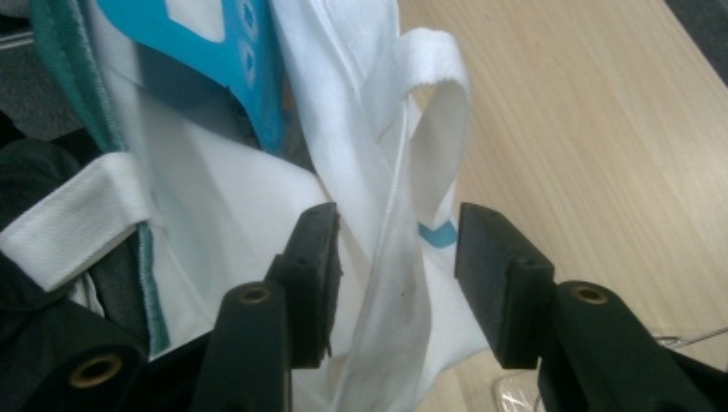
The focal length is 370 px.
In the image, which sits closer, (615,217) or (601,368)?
(601,368)

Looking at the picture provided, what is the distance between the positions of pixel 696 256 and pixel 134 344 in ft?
1.675

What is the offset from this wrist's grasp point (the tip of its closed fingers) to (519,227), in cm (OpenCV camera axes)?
(13.2, 1.0, 22.2)

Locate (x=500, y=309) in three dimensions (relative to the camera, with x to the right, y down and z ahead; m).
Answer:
(0.028, 0.021, 0.075)

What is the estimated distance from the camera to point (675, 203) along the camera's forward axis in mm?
344

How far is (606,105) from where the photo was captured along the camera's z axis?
37.6 cm

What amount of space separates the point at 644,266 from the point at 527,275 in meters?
0.337

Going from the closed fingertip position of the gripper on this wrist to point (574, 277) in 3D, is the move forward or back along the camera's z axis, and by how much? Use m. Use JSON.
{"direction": "forward", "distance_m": 0.209}

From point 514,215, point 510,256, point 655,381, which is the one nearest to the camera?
point 655,381

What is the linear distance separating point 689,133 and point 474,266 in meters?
0.417

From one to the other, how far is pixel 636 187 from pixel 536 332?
35.7 cm

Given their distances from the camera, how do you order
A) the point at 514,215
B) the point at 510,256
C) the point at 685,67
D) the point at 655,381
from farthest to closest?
the point at 685,67
the point at 514,215
the point at 510,256
the point at 655,381

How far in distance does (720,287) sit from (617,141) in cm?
15.3

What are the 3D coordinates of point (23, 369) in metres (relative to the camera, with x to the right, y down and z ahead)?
(-0.279, 0.134, 0.306)

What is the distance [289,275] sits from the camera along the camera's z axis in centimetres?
7.3

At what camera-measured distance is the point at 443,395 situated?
290mm

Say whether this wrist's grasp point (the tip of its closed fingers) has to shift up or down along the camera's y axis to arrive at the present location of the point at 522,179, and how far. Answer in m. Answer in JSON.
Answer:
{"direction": "up", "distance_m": 0.034}

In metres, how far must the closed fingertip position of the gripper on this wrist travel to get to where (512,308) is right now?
0.046

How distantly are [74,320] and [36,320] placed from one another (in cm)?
2.8

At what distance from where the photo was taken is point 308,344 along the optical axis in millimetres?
75

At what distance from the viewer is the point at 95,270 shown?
362 millimetres

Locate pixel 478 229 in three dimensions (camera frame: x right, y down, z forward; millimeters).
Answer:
(28, 5, 89)

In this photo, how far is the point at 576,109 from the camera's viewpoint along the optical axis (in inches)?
14.71

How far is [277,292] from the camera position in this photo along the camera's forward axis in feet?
0.222

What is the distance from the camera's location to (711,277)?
12.73 inches

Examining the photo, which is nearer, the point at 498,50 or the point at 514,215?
the point at 514,215

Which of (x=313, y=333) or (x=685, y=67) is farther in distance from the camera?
(x=685, y=67)
